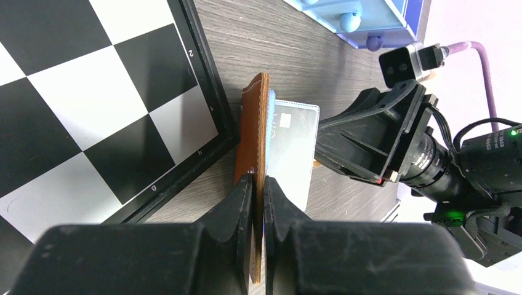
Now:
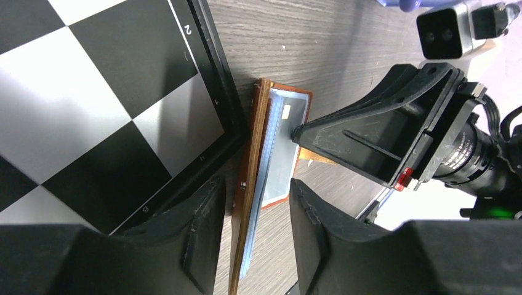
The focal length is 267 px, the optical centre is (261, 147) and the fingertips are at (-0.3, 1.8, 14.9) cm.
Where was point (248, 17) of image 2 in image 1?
[238, 51]
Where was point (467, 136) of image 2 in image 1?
[428, 141]
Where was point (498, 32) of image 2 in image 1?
[438, 64]
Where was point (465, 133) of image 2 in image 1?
[426, 138]
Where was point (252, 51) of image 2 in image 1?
[242, 77]
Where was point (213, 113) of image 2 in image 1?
[209, 117]
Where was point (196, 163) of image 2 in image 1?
[195, 156]
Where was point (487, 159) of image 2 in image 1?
[445, 164]
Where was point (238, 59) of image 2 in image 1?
[230, 82]
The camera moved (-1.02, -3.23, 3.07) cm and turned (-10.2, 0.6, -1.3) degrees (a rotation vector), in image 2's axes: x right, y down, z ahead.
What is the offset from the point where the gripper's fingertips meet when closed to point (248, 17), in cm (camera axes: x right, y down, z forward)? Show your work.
Match in image 1: (238, 51)
Lens distortion: small
Without the rotation = (238, 51) rotated by (10.2, -0.6, 1.3) degrees = (236, -8)
Parallax in y = -8 - 17 = -25 px
Pixels from centre = -8 - 147 = -155 px
Depth = (focal length * move down - pixels from centre * move ahead) / parallax = (267 * (-3.23) - (-155) * 3.07) / (-25) = (-862.41 - (-475.85)) / (-25) = -386.56 / (-25) = 15.5 cm
Right of the camera = (x - centre x) * depth / focal length = (248 - 261) * 15.5 / 267 = -0.8 cm
Down from the camera = (y - centre y) * depth / focal length = (17 - 147) * 15.5 / 267 = -7.5 cm
From the fingertips = (right, down, depth) - fingertips = (-0.8, -7.5, 15.5) - (-0.3, 1.8, 14.9) = (-0.5, -9.3, 0.6) cm
Would closing now pinch that exact spot? no
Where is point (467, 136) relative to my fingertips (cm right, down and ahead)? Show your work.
Match in image 1: (428, 141)
Lens distortion: small
Without the rotation = (428, 141) rotated by (10.2, -0.6, 1.3) degrees = (428, 97)
Parallax in x = 428 - 467 = -39 px
Pixels from centre = 428 - 261 = 167 px
Depth = (focal length * move right - pixels from centre * move ahead) / parallax = (267 * (-1.02) - 167 * 3.07) / (-39) = (-272.34 - 512.69) / (-39) = -785.03 / (-39) = 20.1 cm
Right of the camera ≈ 15.8 cm
Down from the camera ≈ -0.9 cm
From the fingertips = (right, down, depth) - fingertips = (15.8, -0.9, 20.1) - (-0.3, 1.8, 14.9) = (16.1, -2.7, 5.2) cm
Would closing now pinch that exact spot? no
